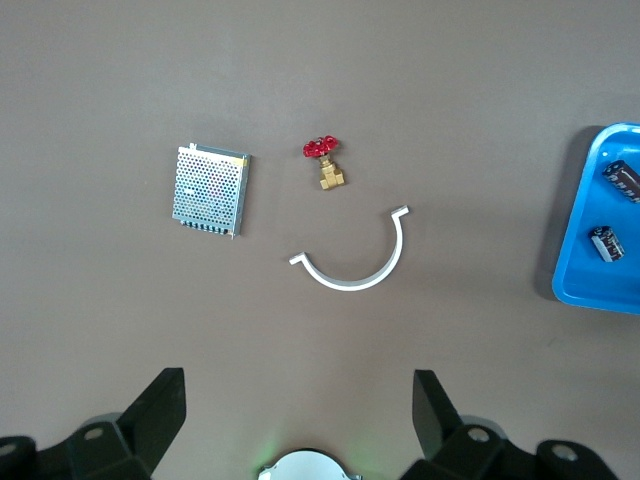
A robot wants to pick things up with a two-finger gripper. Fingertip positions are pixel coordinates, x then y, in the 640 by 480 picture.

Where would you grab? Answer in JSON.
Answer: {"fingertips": [[316, 132], [325, 160]]}

